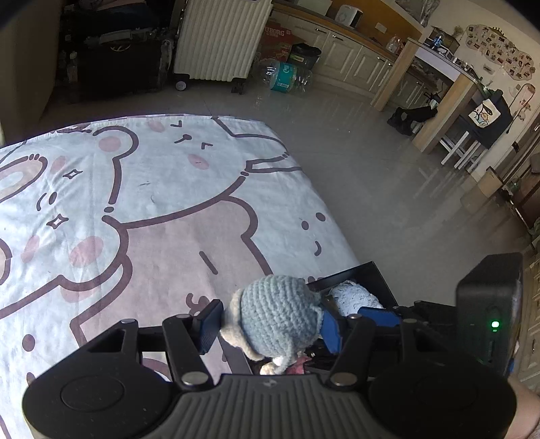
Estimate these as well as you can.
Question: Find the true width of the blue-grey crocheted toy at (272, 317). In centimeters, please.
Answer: 4.7 centimeters

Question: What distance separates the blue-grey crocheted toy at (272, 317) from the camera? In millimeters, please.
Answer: 123 millimeters

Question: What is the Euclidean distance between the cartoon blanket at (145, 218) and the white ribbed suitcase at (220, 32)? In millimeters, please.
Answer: 950 millimeters

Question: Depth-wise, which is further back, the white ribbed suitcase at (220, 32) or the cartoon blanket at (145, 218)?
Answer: the white ribbed suitcase

